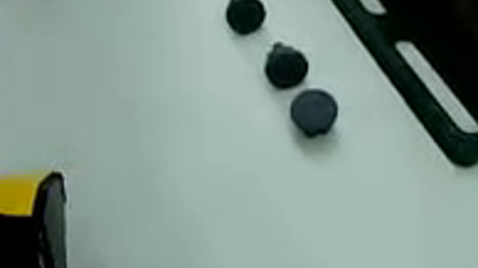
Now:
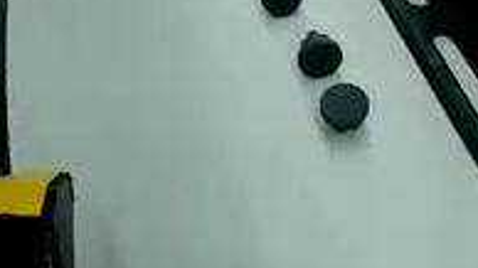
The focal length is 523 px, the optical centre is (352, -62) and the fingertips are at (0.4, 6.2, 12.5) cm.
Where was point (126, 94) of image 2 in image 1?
[101, 113]
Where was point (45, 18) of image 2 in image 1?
[19, 42]
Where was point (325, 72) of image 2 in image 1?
[293, 82]
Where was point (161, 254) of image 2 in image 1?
[144, 264]
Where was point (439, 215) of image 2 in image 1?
[414, 211]
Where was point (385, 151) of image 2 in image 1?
[356, 151]
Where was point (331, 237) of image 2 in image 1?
[310, 237]
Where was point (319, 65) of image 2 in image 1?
[286, 75]
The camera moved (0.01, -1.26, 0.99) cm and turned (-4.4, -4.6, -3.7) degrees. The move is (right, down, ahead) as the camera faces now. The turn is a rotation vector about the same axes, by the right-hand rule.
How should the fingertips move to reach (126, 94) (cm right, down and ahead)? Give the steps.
Match in image 1: (101, 113)
Lens distortion: too large to triangulate
Depth by eye ~ 20.2 cm
Right of the camera ~ -9.7 cm
Down from the camera ~ 6.7 cm
Offset = (right, down, depth) - fingertips = (-9.7, 6.7, 20.2) - (0.4, 6.2, 12.5) = (-10.1, 0.5, 7.7) cm
If I closed now, would that point be between the fingertips? no
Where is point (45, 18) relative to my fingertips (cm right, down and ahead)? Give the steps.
Match in image 1: (19, 42)
Lens distortion: too large to triangulate
Depth by eye ~ 22.6 cm
Right of the camera ~ -15.3 cm
Down from the camera ~ 4.0 cm
Offset = (right, down, depth) - fingertips = (-15.3, 4.0, 22.6) - (0.4, 6.2, 12.5) = (-15.7, -2.2, 10.1) cm
If I closed now, would that point be between the fingertips? no
